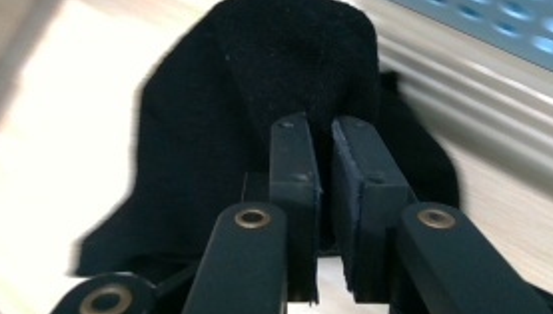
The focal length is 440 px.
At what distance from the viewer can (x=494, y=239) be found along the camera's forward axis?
0.553 ft

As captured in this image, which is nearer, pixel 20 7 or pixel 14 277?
pixel 14 277

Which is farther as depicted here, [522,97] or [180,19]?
[180,19]

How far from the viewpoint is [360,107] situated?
0.417ft

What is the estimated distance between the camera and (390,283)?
0.258 feet

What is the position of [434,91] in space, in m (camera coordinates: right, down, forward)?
(0.068, -0.028, 0.184)

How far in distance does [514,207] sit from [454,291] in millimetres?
132

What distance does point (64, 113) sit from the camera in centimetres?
23.8

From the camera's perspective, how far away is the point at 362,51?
130 millimetres

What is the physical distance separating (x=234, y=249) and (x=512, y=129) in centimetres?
15.0

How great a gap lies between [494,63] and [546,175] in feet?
0.163

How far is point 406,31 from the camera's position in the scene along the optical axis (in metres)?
0.192

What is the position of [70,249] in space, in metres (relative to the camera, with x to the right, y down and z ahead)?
(-0.102, 0.045, 0.221)

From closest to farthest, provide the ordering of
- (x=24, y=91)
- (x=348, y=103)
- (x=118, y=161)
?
(x=348, y=103), (x=118, y=161), (x=24, y=91)

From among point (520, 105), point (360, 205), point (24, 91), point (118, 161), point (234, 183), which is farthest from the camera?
point (24, 91)

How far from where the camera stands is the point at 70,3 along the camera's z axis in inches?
9.89

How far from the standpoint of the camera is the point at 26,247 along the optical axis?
0.751 feet

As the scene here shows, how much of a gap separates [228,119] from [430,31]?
0.102 meters

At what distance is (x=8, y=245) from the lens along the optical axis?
0.762 feet

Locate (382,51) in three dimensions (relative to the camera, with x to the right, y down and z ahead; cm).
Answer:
(4.8, -4.8, 19.3)

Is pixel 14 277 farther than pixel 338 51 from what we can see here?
Yes

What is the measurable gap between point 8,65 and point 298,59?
20.5 cm

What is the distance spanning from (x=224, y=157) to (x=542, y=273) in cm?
12.4
